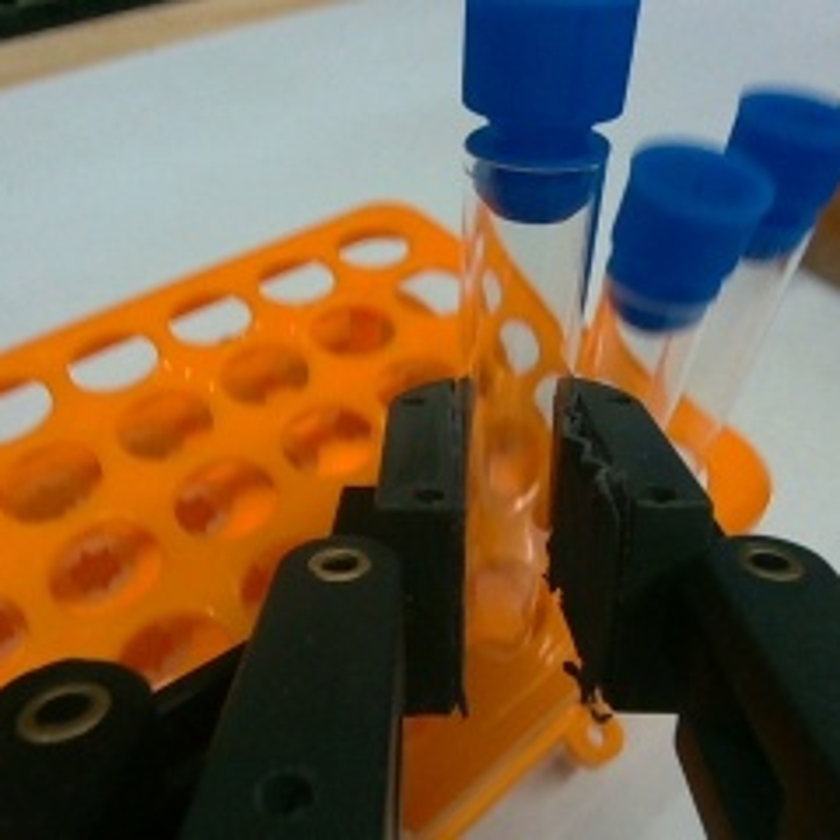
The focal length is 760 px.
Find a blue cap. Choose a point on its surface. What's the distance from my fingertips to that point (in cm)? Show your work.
Where the fingertips would meet: pixel (502, 471), depth ≈ 11.4 cm
Blue cap: pixel (799, 131), depth ≈ 9.6 cm
Forward = object depth - fingertip depth = 9.6 - 11.4 = -1.8 cm
Right of the fingertips ≈ 3.6 cm
Down from the fingertips ≈ -4.4 cm
Total distance = √(forward² + right² + down²) = √((-1.8)² + 3.6² + (-4.4)²) = 6.0 cm
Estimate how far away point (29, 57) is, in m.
0.394
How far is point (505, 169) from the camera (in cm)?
6.5
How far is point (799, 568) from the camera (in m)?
0.071
